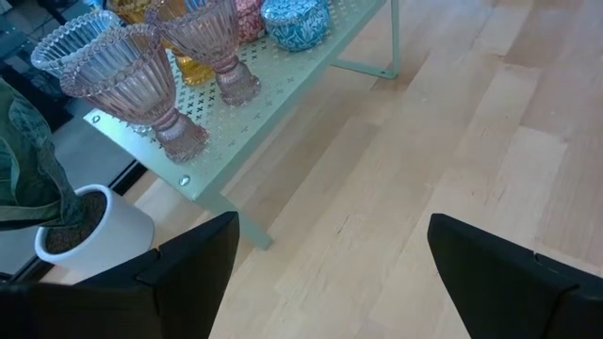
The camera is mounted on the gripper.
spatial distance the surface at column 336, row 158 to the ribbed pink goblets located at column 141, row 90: 24.2cm
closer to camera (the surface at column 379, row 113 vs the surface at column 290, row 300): The surface at column 290, row 300
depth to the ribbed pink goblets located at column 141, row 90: 19.8cm
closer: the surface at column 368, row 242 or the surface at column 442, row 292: The surface at column 442, row 292
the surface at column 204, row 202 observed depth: 23.8cm
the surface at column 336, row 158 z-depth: 38.6cm
